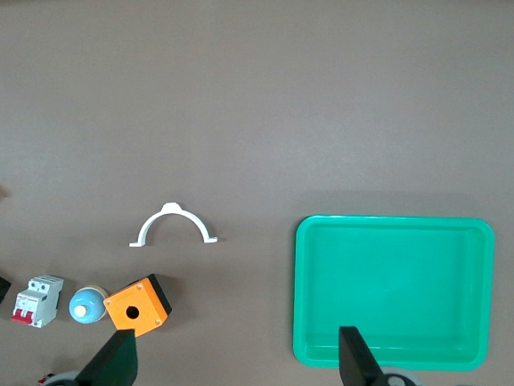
Input: Set down on a tray, which would leave less free space on it, the breaker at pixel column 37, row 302 or the green tray at pixel column 407, row 280?
Output: The green tray
Input: Could a hand that only just wraps around the breaker manage to wrap around the green tray at pixel column 407, row 280?
Output: No
